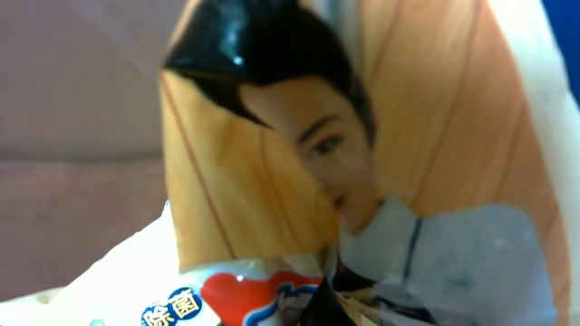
lens-to-surface at column 89, row 93 distance: 10.1 in
the surface at column 119, row 113 distance from lens: 11.2 in
measured depth of the surface at column 86, row 231: 13.9 in
the surface at column 101, row 111 depth (from camera): 11.2 in
depth to the surface at column 78, row 180: 15.3 in
the surface at column 43, row 213 depth from viewpoint: 15.1 in
